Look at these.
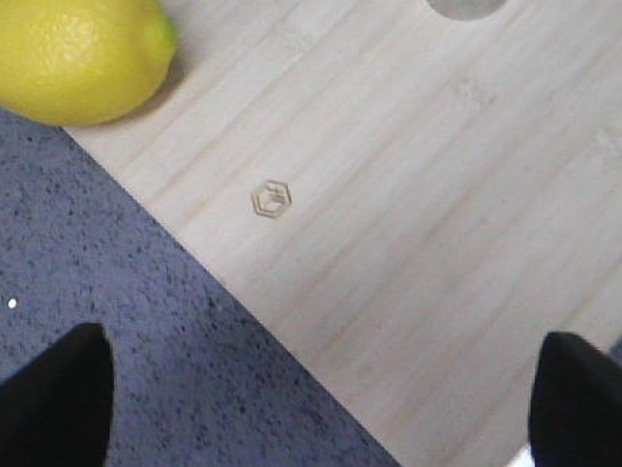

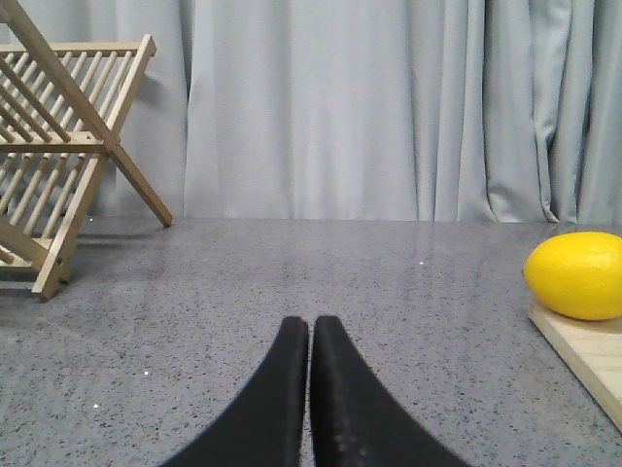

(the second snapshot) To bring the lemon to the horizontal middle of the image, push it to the left.
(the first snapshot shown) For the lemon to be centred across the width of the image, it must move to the right.
